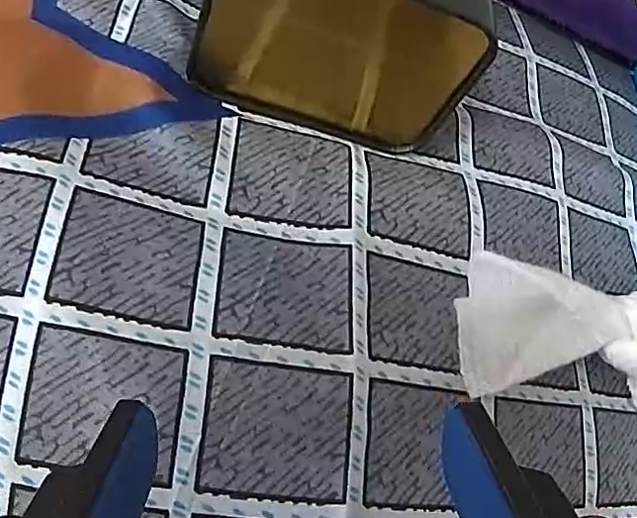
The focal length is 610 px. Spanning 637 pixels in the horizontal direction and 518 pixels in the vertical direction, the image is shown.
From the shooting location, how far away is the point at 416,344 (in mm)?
173

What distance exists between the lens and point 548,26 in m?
0.279

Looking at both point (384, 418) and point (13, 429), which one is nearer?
point (13, 429)

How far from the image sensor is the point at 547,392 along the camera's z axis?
0.183 metres

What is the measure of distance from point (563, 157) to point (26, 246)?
0.199 meters

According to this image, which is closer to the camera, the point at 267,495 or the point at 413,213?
the point at 267,495

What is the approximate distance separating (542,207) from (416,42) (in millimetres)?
90

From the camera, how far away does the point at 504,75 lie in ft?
0.810

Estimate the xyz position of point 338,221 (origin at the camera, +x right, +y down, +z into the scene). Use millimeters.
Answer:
(6, -11, 181)

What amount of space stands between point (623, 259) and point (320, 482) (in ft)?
0.509

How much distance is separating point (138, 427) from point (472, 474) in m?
0.060

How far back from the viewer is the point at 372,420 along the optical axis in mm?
157

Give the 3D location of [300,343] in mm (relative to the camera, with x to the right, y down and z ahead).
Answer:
(-5, 22, 159)

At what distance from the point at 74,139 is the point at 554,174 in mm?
175

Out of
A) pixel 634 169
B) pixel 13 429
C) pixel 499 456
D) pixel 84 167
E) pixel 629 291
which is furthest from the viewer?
pixel 634 169

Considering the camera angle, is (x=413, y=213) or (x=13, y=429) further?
(x=413, y=213)

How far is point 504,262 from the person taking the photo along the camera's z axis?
0.606 feet

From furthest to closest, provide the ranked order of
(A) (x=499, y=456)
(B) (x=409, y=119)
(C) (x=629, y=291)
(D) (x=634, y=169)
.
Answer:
(D) (x=634, y=169)
(C) (x=629, y=291)
(B) (x=409, y=119)
(A) (x=499, y=456)

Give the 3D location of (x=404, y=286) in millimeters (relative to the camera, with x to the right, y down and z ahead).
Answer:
(26, 8, 181)

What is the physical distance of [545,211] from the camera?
216 mm

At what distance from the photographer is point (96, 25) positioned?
18.0cm

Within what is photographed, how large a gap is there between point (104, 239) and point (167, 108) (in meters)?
0.049

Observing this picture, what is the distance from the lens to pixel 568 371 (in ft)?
0.626
